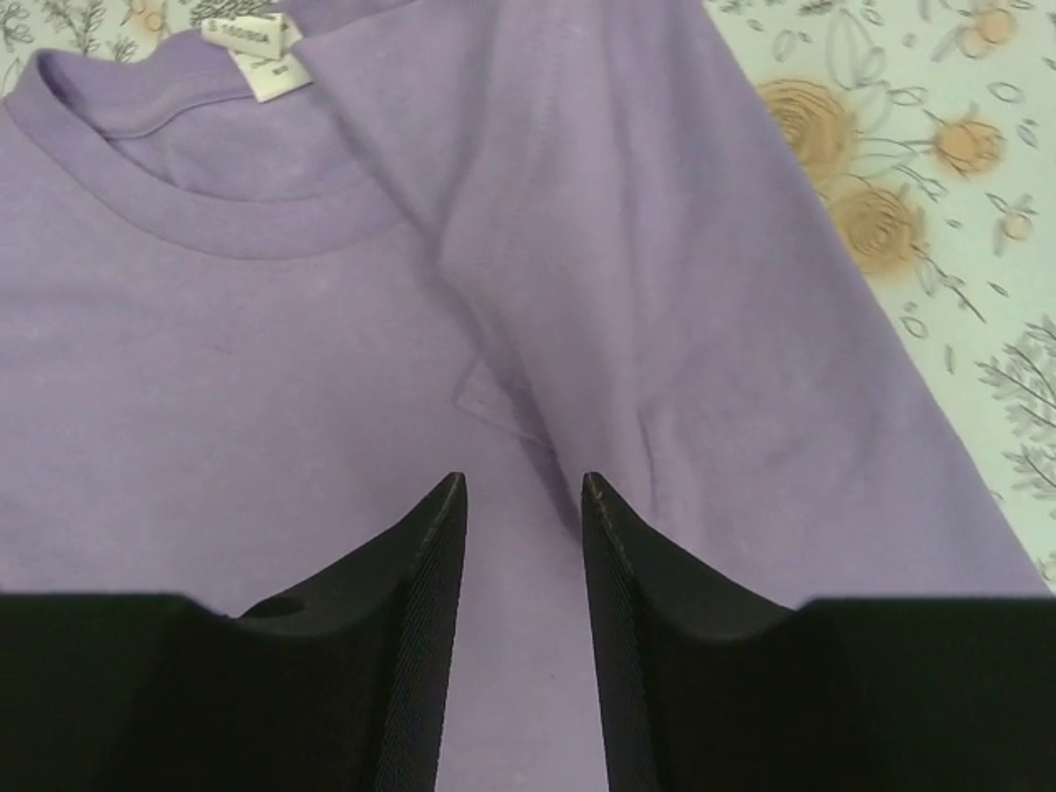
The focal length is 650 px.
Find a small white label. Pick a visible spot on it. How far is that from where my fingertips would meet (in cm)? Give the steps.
Where the fingertips would meet: at (522, 486), depth ≈ 14.9 cm
Small white label: at (243, 33), depth ≈ 21.6 cm
Ahead = object depth − fingertip depth = 21.6 − 14.9 = 6.7 cm
Right of the fingertips ≈ -9.5 cm
Down from the fingertips ≈ -14.4 cm
Distance = √(ahead² + right² + down²) = √(6.7² + (-9.5)² + (-14.4)²) = 18.5 cm
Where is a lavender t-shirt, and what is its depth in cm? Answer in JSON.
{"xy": [522, 254], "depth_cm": 21.9}
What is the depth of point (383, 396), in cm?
22.7
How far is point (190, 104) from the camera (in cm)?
22.9
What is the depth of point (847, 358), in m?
0.209
